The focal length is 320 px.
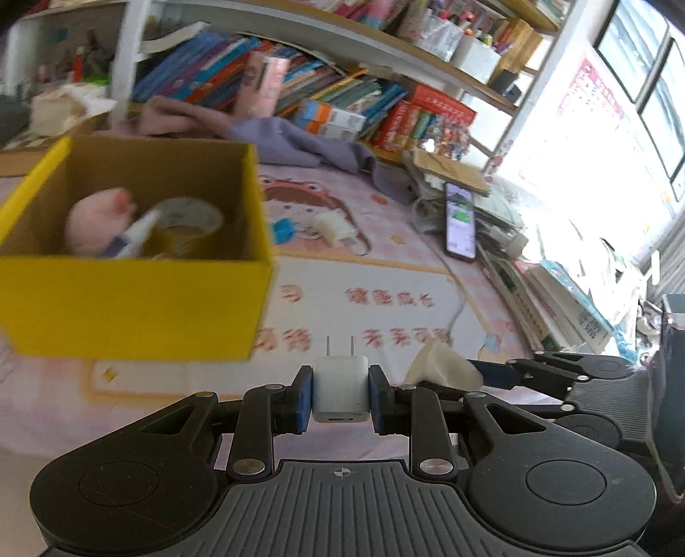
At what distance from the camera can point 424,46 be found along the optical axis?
0.51 m

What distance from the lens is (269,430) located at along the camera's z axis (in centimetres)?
7.4

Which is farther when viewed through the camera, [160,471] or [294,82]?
[294,82]

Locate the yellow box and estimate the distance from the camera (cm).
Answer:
[128, 300], 17.5 cm

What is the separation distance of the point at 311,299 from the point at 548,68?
845 millimetres

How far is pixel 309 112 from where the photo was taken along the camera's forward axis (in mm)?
602

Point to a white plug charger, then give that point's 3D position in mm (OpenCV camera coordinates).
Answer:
(341, 392), at (-1, 38, 123)

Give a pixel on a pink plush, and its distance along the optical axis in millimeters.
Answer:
[98,214], 228 millimeters

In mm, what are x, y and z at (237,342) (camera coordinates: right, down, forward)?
(-87, 38, 249)

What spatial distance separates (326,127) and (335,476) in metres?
0.72

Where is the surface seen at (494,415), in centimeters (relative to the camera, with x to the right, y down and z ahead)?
(4.4, 3.5, 8.2)

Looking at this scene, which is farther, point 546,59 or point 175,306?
point 546,59

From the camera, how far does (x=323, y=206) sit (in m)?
0.52

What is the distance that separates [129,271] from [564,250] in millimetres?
1534

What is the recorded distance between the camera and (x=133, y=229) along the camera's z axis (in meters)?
0.26

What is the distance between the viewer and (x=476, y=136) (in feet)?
2.68

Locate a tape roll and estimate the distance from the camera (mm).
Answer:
[188, 223], 346 mm

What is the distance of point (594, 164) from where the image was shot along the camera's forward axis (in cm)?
113.3

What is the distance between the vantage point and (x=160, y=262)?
0.540 ft

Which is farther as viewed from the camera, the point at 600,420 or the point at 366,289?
the point at 366,289

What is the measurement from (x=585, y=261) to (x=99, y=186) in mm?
1833
